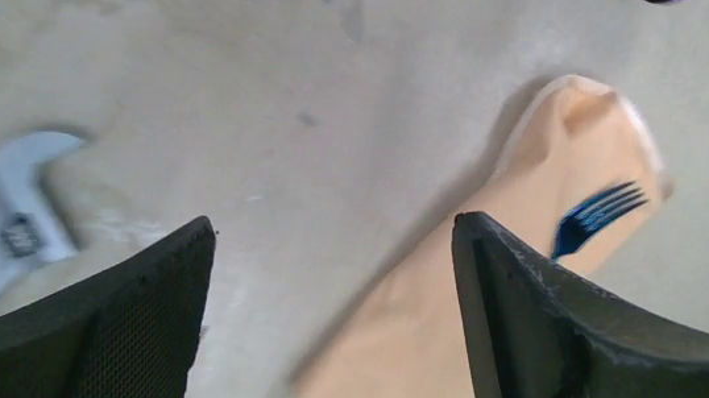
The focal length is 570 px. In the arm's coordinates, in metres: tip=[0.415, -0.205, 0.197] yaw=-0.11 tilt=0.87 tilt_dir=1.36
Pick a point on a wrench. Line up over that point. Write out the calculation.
Wrench: pixel (20, 240)
Spot straight below the gripper: (317, 183)
Offset right in the image ≈ -0.150 m
Offset up in the image ≈ -0.028 m
Image right, in the arm's axes = (cos(yaw), sin(yaw)) = (cos(-0.11), sin(-0.11)) = (0.994, -0.110)
Image up, in the arm's axes = (-sin(yaw), cos(yaw)) = (0.110, 0.994)
Move = offset right × image right + offset up × image up = -0.150 × (0.994, -0.110) + (-0.028) × (0.110, 0.994) = (-0.152, -0.011) m
Target = tip + move = (0.415, -0.205) + (-0.152, -0.011) = (0.263, -0.216) m
Distance to move = √((-0.152)² + (-0.011)²) = 0.152 m
Lined up to begin with (within 0.02 m)? 0.152 ≥ 0.02, so no
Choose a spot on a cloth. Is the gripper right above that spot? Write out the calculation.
Cloth: pixel (381, 388)
Spot straight below the gripper: (317, 183)
Offset right in the image ≈ 0.034 m
Offset up in the image ≈ -0.111 m
Image right, in the arm's axes = (cos(yaw), sin(yaw)) = (cos(-0.11), sin(-0.11)) = (0.994, -0.110)
Image up, in the arm's axes = (-sin(yaw), cos(yaw)) = (0.110, 0.994)
Move = offset right × image right + offset up × image up = 0.034 × (0.994, -0.110) + (-0.111) × (0.110, 0.994) = (0.022, -0.114) m
Target = tip + move = (0.415, -0.205) + (0.022, -0.114) = (0.437, -0.319) m
Distance to move = √(0.022² + (-0.114)²) = 0.116 m
Lined up (within 0.02 m)? 0.116 ≥ 0.02, so no
